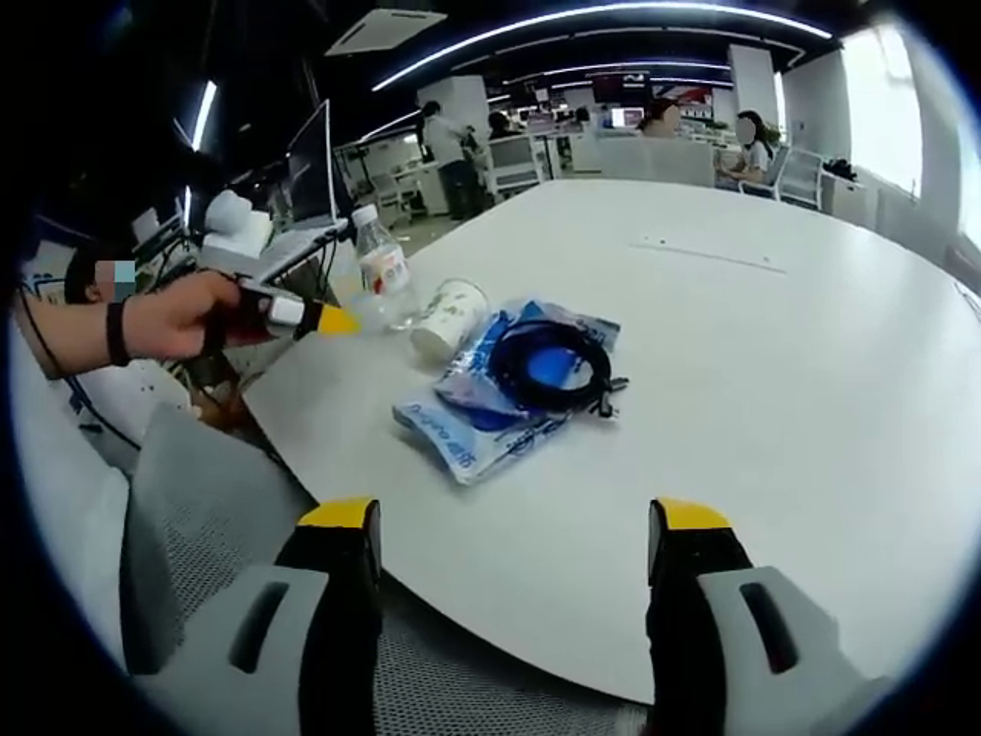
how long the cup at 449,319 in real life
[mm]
~99mm.

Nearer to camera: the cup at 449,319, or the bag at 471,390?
The bag.

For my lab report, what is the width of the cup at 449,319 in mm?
~56mm.

